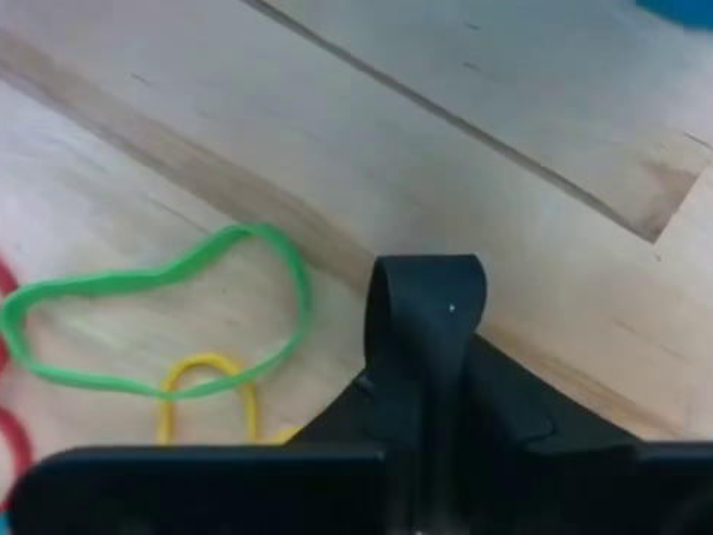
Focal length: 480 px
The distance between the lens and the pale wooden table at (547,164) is 4.1in.
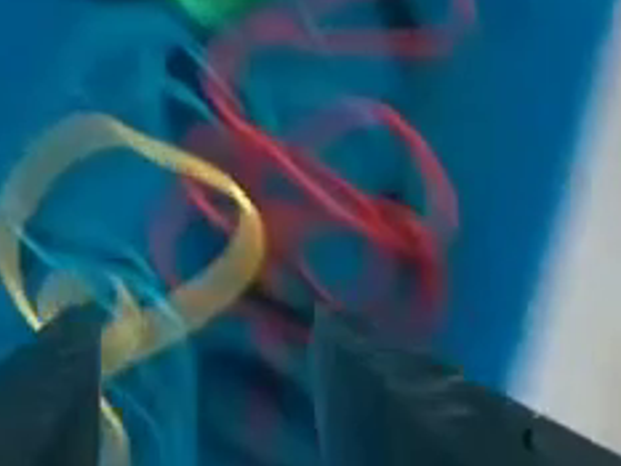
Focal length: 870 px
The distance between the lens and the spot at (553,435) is 3.0in.
